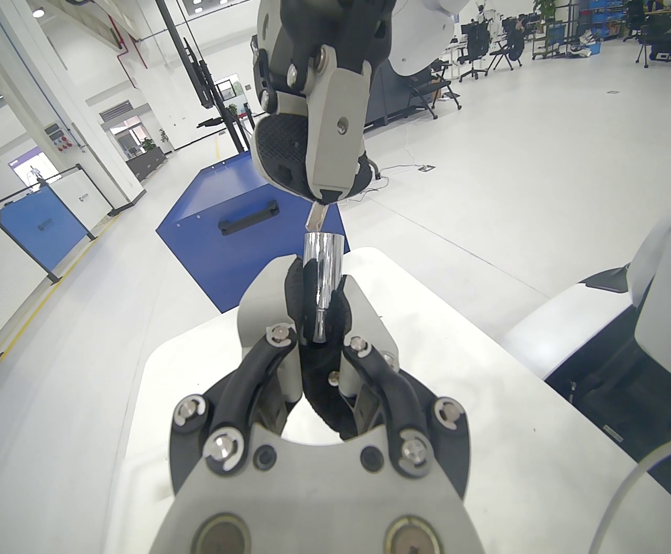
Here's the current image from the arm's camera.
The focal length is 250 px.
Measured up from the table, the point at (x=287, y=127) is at 0.340 metres.
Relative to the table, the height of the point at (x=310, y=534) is 0.285 metres.
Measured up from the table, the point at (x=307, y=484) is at 0.285 metres.
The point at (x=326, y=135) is 0.334 metres above the table.
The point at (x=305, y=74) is 0.356 metres above the table.
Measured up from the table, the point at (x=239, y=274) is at 0.042 metres.
